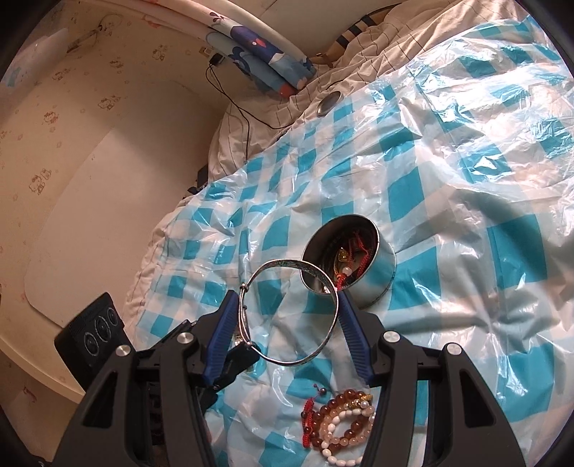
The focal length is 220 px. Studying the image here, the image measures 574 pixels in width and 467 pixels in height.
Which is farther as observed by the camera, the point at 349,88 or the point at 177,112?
the point at 177,112

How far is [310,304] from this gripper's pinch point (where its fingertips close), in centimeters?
15.0

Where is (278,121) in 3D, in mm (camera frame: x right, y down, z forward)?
(-35, -441, 730)

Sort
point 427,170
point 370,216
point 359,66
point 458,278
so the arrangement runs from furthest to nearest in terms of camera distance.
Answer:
point 359,66, point 370,216, point 427,170, point 458,278

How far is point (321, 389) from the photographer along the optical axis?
0.643 ft

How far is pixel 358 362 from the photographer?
0.08 meters

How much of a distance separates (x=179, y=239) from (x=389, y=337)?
1.948 feet

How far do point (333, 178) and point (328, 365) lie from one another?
27.6 cm

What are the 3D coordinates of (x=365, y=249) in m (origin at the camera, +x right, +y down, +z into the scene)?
(0.082, 0.009, 0.226)

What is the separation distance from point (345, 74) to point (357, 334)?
2.388 feet

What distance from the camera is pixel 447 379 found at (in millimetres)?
50

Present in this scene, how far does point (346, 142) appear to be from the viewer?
392 mm

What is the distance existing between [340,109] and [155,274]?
0.66m

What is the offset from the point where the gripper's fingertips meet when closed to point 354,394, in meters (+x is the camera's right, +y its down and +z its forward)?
(0.062, 0.109, 0.038)

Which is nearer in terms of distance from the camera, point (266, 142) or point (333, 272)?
point (333, 272)

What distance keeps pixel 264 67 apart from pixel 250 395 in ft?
3.09

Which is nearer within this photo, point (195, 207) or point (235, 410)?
point (235, 410)

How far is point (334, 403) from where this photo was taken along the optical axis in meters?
0.17

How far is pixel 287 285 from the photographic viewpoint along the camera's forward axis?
31.2 cm

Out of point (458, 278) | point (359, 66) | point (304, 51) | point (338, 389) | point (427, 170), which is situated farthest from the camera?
point (304, 51)

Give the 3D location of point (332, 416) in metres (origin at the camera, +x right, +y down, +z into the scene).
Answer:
(0.044, 0.176, 0.167)

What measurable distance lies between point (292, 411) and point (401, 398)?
8.25 inches

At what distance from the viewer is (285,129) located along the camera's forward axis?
70.5cm

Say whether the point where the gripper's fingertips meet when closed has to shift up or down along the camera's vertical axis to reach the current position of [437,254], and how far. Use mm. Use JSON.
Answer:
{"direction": "up", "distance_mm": 25}

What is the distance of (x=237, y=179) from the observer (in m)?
0.67

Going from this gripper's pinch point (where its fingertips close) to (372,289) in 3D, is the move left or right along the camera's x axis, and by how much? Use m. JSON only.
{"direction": "right", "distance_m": 0.081}

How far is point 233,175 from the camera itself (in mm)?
668
